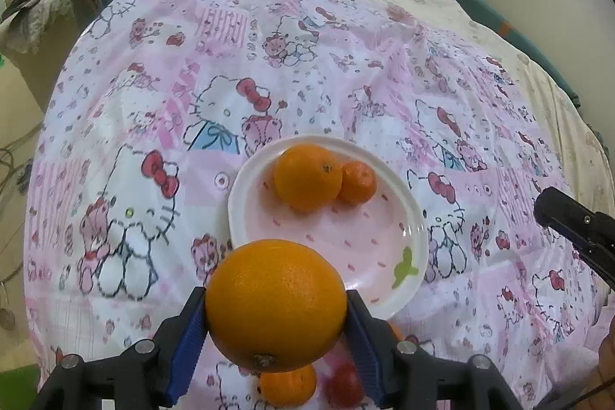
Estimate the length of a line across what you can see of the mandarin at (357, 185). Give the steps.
True span ≈ 4.6 cm
Endpoints: (355, 206), (361, 161)
Span in pixels = √((361 − 355)² + (206 − 161)²) = 45 px
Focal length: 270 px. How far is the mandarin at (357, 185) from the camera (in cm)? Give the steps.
Distance = focal length × true span / span in pixels = 270 × 4.6 / 45 = 27.6 cm
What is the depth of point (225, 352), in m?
0.097
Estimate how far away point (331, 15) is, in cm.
44.4
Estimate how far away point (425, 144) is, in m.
0.326
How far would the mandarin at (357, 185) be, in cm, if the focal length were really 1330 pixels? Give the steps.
Distance = focal length × true span / span in pixels = 1330 × 4.6 / 45 = 136.0 cm
